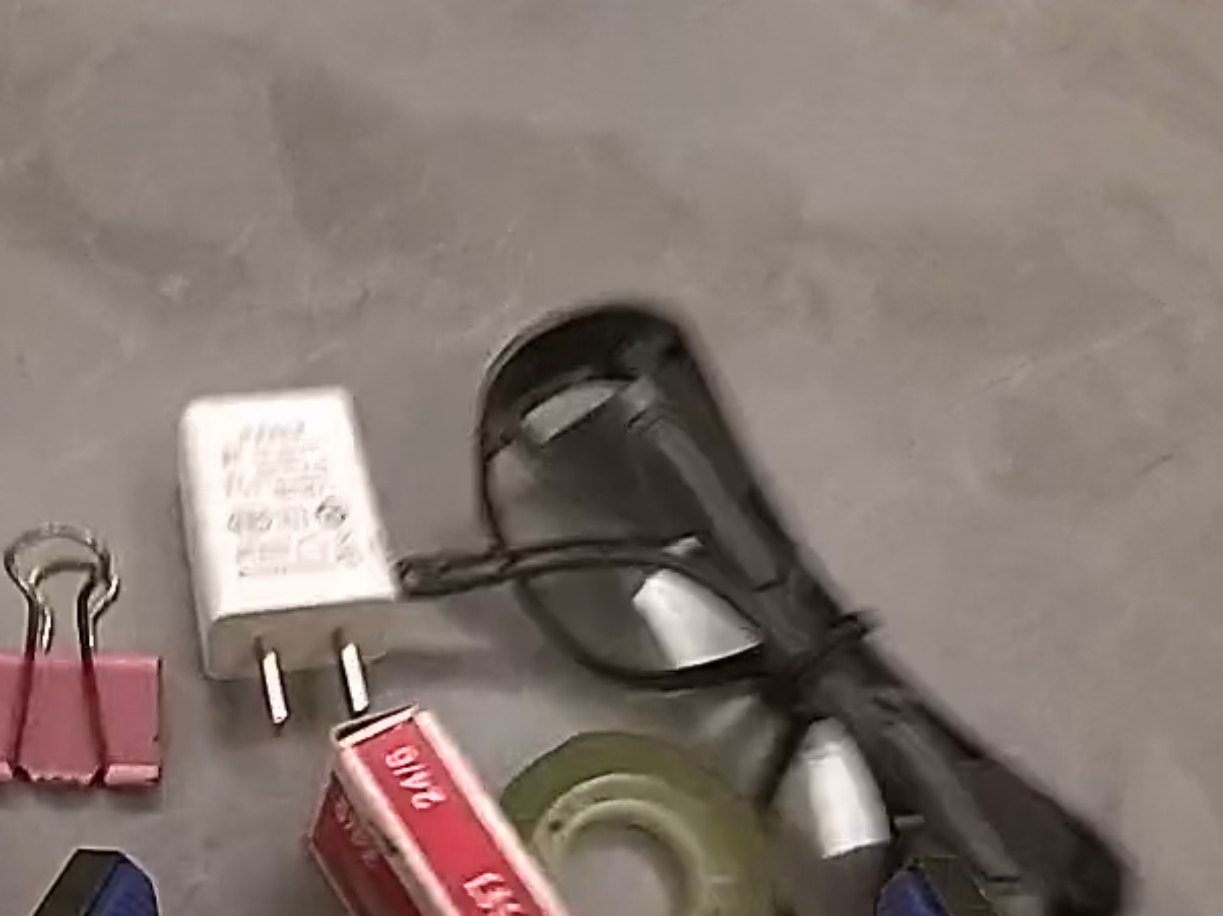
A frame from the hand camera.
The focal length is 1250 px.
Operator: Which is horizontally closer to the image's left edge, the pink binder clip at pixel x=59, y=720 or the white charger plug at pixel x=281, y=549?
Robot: The pink binder clip
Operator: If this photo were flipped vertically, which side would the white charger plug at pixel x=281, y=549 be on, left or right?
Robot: Left
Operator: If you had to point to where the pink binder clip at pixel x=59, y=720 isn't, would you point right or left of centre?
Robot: Right
